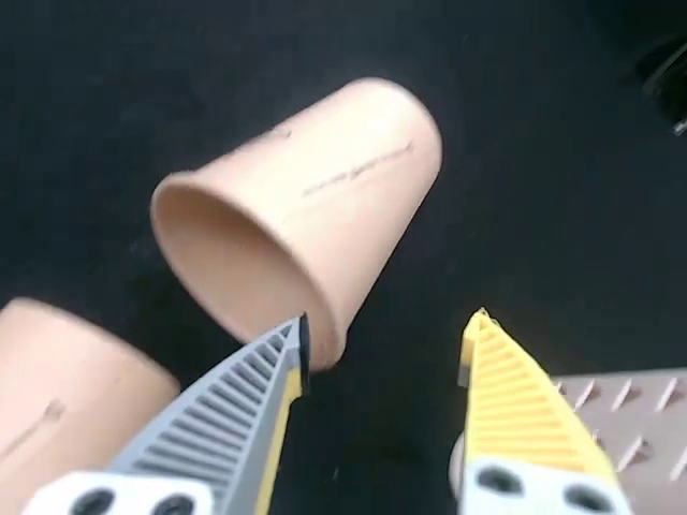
(1) Tell me the distance between the camera and the loose paper cup at pixel (x=302, y=205). I need it in meters.
Solution: 0.126
(2) Of pixel (x=574, y=447) and pixel (x=54, y=88), which has the smaller depth?
Solution: pixel (x=574, y=447)
(3) How far away does pixel (x=261, y=159) sit from the point where this was shot? I need it in meters.
Solution: 0.134
(4) How far into the scene is pixel (x=352, y=447), counting from the camera? I need it in meters.
Solution: 0.186
(5) What distance is pixel (x=654, y=441) from the camera at? I need it in meters.
Solution: 0.143
